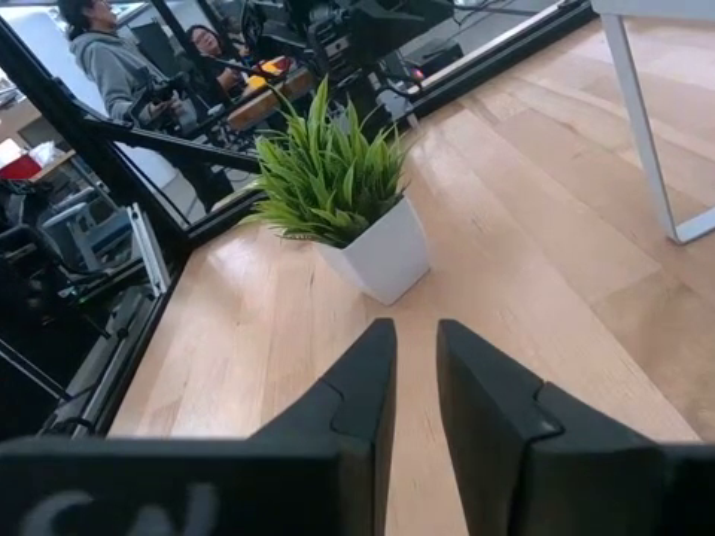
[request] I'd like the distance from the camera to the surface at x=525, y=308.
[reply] The depth is 30.7 cm.
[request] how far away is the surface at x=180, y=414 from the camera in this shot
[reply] It's roughly 42.2 cm from the lens.
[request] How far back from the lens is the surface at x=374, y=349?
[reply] It's 8.7 cm away.
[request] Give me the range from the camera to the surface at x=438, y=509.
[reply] I'd estimate 23.4 cm.
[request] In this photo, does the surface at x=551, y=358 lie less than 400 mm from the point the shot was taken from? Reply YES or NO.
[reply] YES.
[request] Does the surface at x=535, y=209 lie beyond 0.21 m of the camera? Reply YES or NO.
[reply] YES.
